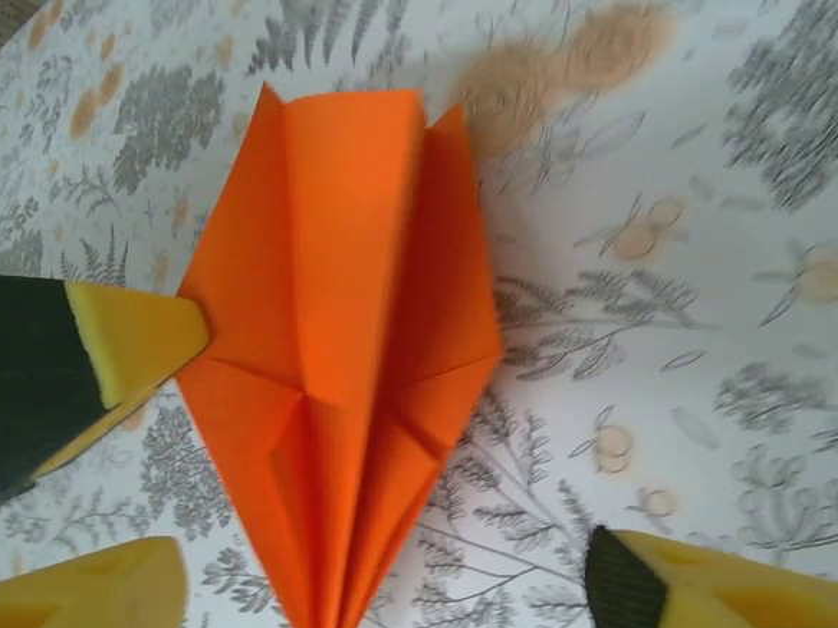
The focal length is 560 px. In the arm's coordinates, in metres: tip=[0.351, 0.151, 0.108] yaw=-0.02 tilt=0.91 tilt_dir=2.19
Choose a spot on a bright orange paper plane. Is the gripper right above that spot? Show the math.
Bright orange paper plane: pixel (338, 279)
Where the gripper would land: (580, 523)
Gap right in the image: about -0.045 m
Gap up in the image: about 0.071 m
Image right, in the arm's axes = (cos(yaw), sin(yaw)) = (cos(-0.02), sin(-0.02)) = (1.000, -0.020)
Image up, in the arm's axes = (-sin(yaw), cos(yaw)) = (0.020, 1.000)
Move = gap right * image right + gap up * image up = -0.045 * (1.000, -0.020) + 0.071 * (0.020, 1.000) = (-0.044, 0.072) m
Goal = tip + move = (0.351, 0.151) + (-0.044, 0.072) = (0.307, 0.223) m
Distance to move = sqrt((-0.044)^2 + 0.072^2) = 0.084 m
Lined up (within 0.02 m)? 0.084 >= 0.02, so no
